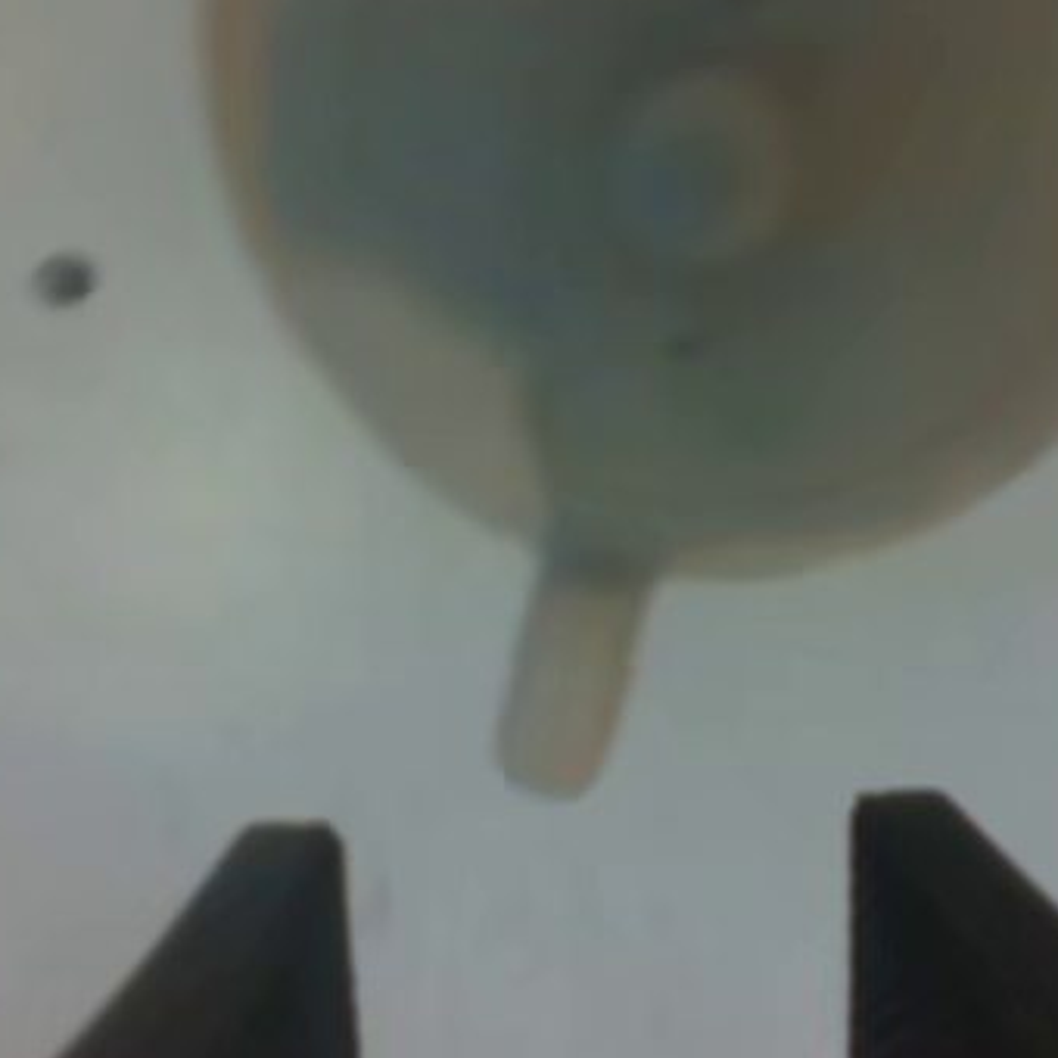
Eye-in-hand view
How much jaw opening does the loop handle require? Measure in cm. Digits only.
1.4

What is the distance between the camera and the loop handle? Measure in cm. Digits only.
23.5

